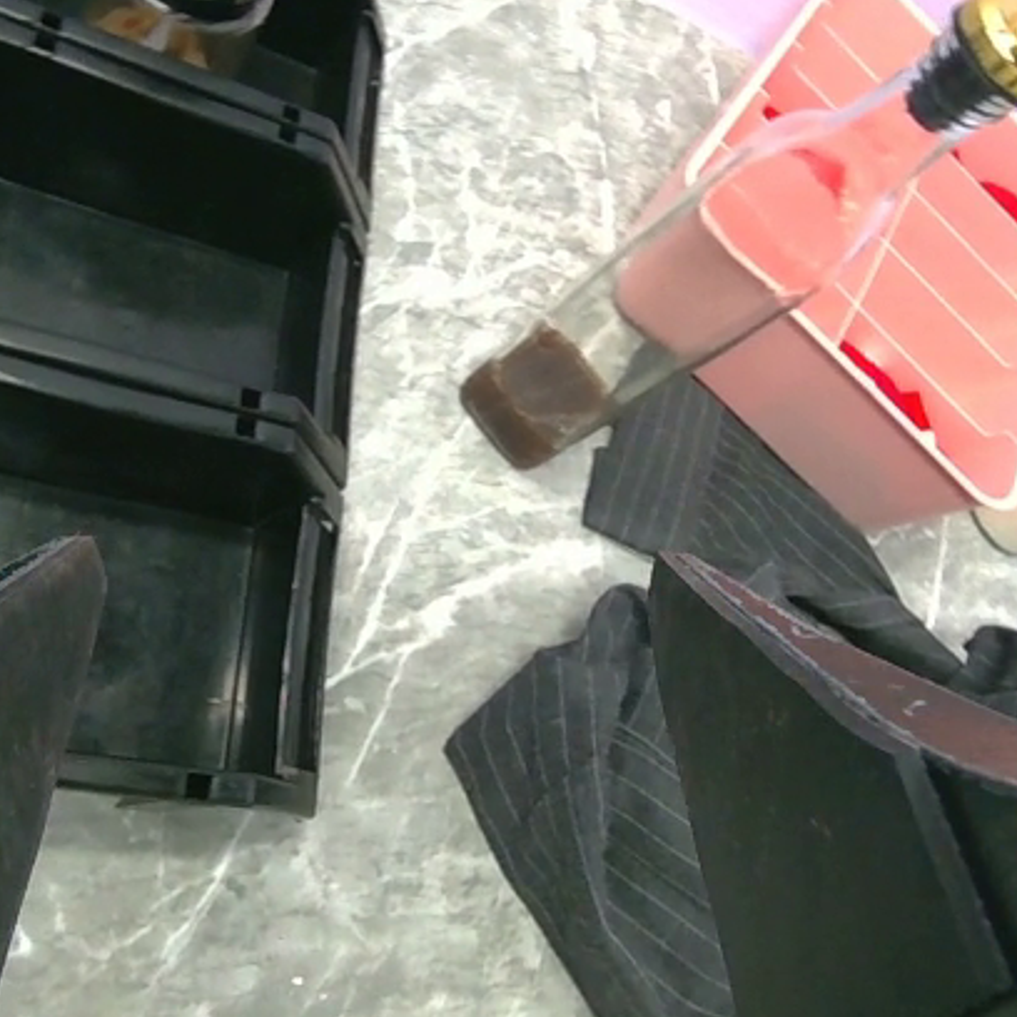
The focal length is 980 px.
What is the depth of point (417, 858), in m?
0.38
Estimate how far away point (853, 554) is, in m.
0.52
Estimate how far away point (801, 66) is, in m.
0.60
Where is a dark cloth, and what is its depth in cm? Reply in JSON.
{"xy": [562, 763], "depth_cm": 36.3}
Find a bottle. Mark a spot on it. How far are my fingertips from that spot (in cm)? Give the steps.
Where the fingertips would meet: pixel (373, 568), depth: about 14.9 cm
Bottle: pixel (674, 297), depth: about 33.6 cm
Ahead = object depth - fingertip depth = 33.6 - 14.9 = 18.7 cm
Right of the fingertips: about 9.6 cm
Down from the fingertips: about -7.1 cm
Distance = sqrt(ahead^2 + right^2 + down^2) = sqrt(18.7^2 + 9.6^2 + (-7.1)^2) = 22.2 cm
